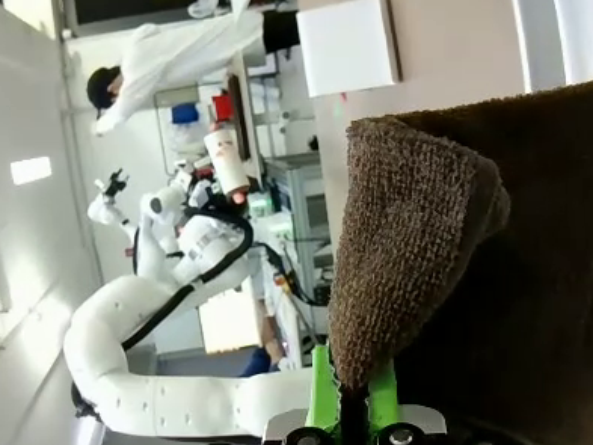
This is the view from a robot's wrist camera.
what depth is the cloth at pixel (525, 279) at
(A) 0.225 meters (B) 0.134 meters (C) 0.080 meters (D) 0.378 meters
(B)

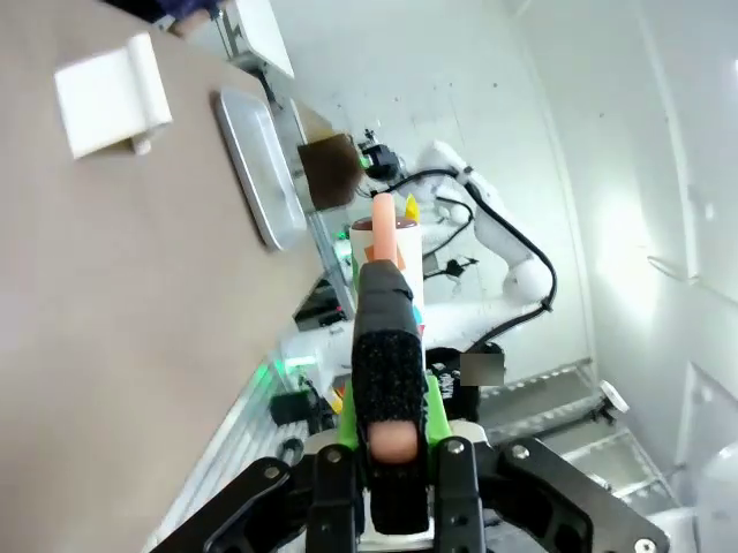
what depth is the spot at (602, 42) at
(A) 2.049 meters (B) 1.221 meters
(A)

